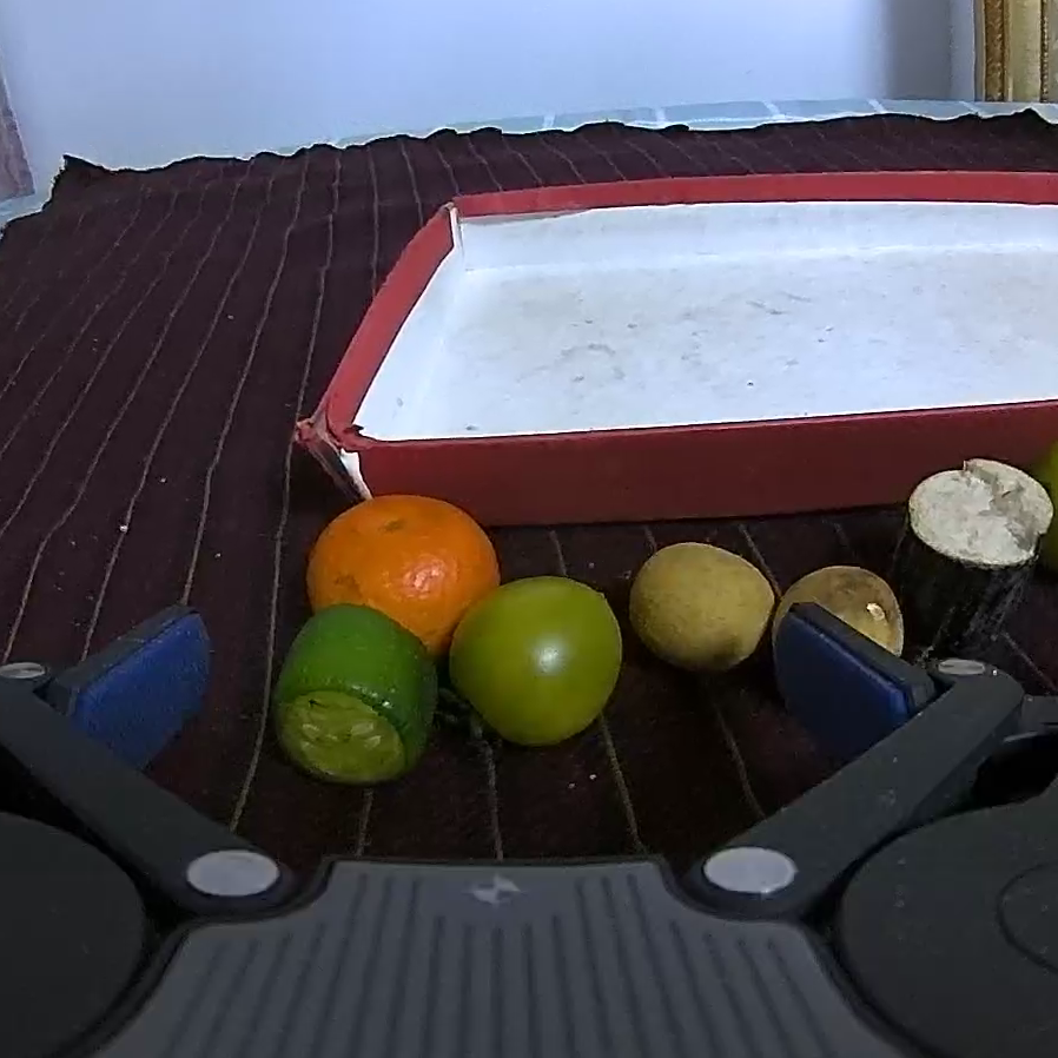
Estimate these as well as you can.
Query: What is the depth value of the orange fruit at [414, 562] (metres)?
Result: 0.184 m
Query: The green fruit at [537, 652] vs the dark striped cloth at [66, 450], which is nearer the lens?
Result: the green fruit
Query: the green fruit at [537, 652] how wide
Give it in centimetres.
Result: 3.3 cm
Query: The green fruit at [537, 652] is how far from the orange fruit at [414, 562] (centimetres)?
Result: 3.7 cm
